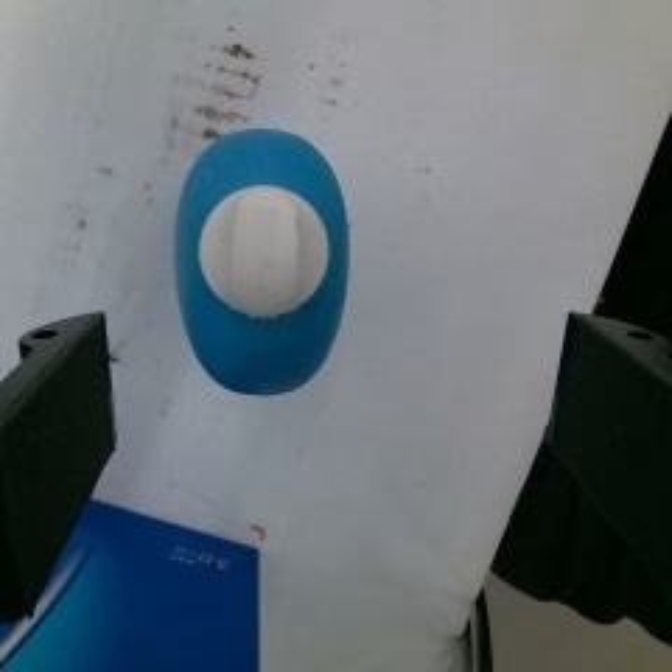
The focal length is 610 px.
Planning a pinch grasp on the white cap at <264, 242>: how wide is it? Answer in centimeters. Answer: about 3.2 centimetres
How far does the white cap at <264, 242> lie from the point of view of this shot? Answer in centimeters. Answer: about 14.5 centimetres
